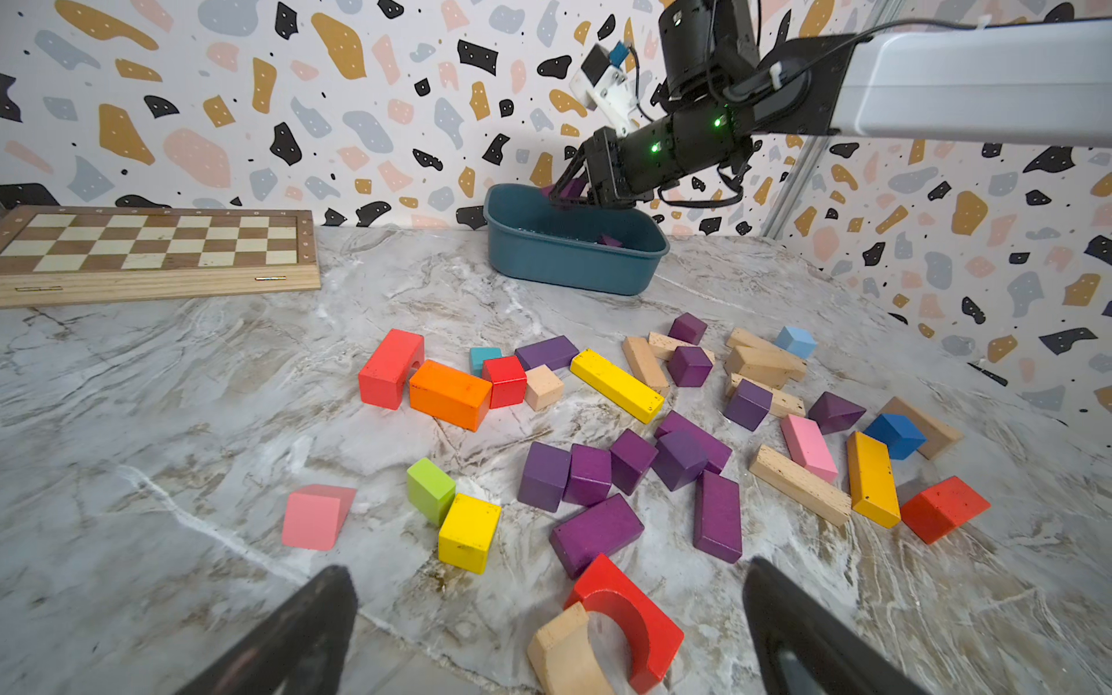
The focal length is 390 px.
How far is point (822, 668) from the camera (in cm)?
6.9
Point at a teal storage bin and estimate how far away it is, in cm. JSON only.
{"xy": [565, 225], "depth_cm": 55.6}
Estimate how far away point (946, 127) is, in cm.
25.6
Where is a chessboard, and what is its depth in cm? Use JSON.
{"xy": [94, 259], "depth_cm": 31.9}
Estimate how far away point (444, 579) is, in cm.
22.4
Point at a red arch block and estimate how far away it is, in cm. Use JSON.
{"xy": [604, 589], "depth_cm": 21.2}
